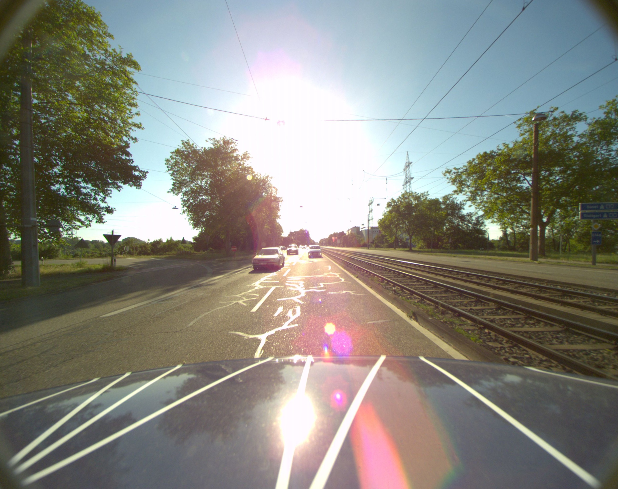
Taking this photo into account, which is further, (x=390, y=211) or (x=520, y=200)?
(x=390, y=211)

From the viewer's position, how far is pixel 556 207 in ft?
71.0

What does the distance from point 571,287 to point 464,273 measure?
15.1ft

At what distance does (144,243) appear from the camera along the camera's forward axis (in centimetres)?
5353

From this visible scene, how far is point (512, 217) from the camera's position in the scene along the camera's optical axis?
21.8 metres

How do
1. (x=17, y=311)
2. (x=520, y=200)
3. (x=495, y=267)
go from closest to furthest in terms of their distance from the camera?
(x=17, y=311), (x=495, y=267), (x=520, y=200)

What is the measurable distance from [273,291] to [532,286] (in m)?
9.57

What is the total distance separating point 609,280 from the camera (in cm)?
961

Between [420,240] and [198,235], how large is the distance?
7395 centimetres

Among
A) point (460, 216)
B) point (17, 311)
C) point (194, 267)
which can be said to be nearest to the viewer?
point (17, 311)

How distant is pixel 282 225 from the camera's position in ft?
258

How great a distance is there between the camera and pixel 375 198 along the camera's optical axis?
19308 mm

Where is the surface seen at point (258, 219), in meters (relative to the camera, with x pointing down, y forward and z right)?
(-5.37, 42.80, -10.17)

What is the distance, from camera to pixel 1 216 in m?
12.8

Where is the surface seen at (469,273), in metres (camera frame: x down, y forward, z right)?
(1.40, 11.47, 8.43)

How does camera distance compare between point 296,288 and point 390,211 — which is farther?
point 390,211

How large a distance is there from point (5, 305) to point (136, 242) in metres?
51.6

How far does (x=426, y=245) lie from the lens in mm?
69033

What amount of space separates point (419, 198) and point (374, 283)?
46659 mm

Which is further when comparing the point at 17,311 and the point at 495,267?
the point at 495,267

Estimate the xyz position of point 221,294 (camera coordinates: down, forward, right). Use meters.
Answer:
(1.68, 7.69, -3.16)

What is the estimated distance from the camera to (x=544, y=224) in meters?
22.3

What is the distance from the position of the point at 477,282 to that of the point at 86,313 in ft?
45.3
